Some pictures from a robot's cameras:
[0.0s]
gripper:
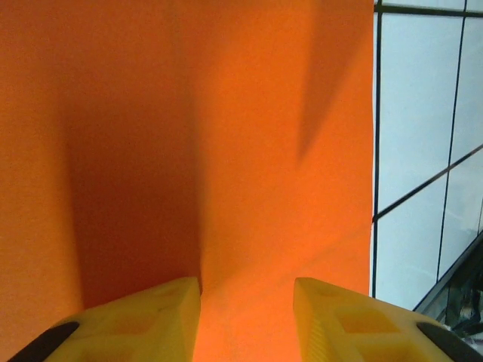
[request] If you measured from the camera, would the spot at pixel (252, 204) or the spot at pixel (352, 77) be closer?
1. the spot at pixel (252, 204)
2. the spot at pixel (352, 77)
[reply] 1.
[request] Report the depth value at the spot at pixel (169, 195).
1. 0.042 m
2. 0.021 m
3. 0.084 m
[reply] 3.
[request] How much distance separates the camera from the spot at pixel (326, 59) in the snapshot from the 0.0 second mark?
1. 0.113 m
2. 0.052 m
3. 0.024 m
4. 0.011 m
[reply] 1.
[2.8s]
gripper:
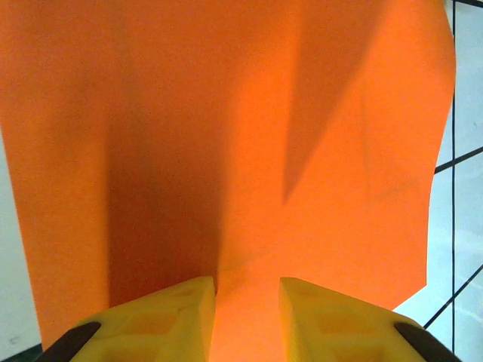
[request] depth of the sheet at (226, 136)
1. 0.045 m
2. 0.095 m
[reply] 2.
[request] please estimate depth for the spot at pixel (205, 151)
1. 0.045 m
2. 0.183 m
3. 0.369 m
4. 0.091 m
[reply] 4.
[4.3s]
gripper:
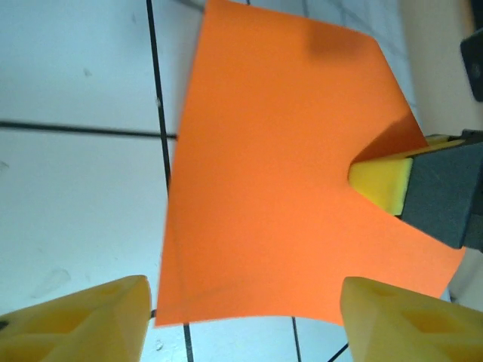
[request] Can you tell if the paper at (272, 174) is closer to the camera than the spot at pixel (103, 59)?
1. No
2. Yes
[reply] 1.
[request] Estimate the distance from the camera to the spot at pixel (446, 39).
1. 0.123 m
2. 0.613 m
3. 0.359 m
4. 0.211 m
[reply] 2.
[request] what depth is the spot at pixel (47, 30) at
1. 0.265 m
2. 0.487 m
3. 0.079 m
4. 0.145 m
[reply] 4.
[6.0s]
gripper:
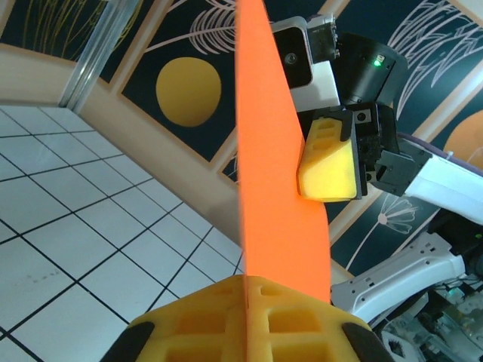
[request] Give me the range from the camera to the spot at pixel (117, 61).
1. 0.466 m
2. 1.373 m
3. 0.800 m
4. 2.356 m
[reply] 3.
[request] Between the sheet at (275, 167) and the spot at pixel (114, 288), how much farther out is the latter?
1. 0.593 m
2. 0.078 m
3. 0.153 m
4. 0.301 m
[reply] 4.
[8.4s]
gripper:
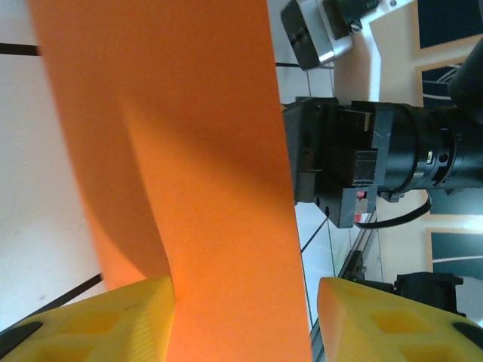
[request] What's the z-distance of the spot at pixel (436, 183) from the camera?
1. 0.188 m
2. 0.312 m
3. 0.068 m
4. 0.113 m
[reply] 1.
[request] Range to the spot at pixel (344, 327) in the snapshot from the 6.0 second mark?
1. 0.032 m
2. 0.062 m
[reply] 2.
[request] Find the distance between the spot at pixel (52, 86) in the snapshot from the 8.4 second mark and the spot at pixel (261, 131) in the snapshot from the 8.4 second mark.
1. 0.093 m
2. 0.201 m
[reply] 1.
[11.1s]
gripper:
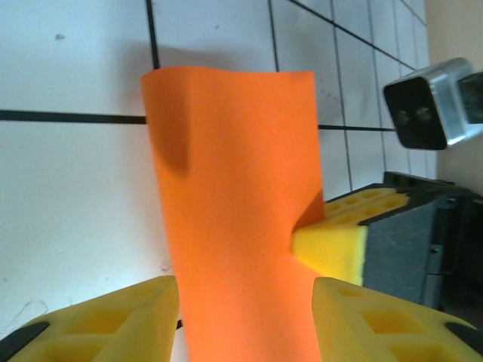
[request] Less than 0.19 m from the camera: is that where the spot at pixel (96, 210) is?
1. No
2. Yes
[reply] 2.
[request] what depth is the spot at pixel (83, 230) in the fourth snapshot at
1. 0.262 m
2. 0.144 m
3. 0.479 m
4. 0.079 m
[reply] 3.
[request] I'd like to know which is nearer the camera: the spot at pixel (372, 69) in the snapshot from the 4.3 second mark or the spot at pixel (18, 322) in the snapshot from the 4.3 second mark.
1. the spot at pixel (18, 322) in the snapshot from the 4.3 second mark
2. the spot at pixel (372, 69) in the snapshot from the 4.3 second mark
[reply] 1.
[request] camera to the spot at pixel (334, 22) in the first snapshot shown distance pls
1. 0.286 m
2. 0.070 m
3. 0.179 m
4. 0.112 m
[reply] 4.
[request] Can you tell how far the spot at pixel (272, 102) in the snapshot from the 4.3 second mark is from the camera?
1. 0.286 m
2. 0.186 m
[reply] 2.
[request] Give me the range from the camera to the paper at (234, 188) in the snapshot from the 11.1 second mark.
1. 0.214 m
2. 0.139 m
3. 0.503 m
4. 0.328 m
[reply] 2.
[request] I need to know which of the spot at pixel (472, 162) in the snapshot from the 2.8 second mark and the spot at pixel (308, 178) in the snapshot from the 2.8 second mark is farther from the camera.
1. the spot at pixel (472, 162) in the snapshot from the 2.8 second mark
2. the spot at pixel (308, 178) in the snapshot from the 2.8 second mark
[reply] 1.
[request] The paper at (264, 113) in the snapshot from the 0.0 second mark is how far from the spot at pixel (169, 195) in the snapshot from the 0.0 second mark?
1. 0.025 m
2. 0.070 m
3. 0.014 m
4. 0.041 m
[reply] 4.
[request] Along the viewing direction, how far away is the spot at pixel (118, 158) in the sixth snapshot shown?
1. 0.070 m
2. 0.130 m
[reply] 2.
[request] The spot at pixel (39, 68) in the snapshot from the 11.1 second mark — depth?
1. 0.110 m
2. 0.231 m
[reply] 1.
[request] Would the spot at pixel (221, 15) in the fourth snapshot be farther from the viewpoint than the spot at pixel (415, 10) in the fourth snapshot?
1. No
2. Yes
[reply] 2.
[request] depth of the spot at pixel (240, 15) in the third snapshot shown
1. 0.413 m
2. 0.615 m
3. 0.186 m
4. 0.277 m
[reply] 3.
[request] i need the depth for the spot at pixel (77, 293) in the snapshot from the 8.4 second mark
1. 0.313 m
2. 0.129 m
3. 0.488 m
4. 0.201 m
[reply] 2.
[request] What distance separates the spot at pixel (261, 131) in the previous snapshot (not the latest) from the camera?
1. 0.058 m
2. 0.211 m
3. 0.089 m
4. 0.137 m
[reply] 3.
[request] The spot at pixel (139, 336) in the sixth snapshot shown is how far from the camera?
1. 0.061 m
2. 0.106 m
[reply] 1.
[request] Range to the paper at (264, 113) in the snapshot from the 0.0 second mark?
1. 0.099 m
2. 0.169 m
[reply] 1.
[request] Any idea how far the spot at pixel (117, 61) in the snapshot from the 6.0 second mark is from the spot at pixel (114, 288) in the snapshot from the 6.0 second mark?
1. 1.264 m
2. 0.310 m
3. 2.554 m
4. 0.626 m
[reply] 4.
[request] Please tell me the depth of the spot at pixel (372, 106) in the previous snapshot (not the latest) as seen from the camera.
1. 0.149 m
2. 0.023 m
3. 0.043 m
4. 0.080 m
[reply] 1.
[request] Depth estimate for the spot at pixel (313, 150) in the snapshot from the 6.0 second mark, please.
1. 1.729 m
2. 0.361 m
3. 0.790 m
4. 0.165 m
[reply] 4.
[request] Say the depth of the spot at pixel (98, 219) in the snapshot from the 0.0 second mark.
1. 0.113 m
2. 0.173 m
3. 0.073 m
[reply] 3.
